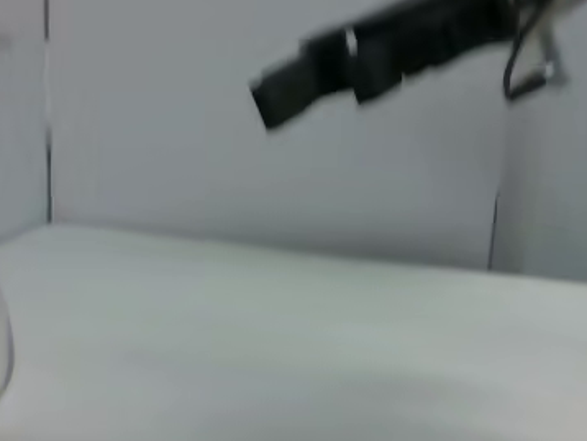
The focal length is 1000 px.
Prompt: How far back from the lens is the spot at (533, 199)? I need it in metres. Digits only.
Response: 0.838

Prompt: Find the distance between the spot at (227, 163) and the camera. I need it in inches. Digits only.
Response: 34.2

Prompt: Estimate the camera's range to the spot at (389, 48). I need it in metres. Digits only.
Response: 0.368

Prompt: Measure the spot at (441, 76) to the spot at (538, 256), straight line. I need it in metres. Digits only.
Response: 0.168

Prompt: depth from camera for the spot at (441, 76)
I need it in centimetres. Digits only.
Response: 82.6

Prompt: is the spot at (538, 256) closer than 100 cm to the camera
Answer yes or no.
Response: Yes

